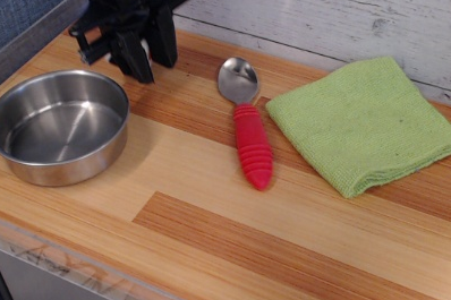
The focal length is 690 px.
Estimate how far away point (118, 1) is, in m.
0.472
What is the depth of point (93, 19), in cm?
47.2
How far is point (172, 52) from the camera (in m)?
0.523
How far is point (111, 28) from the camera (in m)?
0.482
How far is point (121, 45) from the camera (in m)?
0.485
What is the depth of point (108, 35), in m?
0.488
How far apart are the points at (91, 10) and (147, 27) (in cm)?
5.2
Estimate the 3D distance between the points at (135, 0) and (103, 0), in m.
0.024
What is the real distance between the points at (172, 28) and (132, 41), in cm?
3.8
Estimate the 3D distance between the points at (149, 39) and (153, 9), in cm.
3.2
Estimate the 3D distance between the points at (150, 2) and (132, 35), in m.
0.033
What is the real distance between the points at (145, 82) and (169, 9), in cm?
5.7
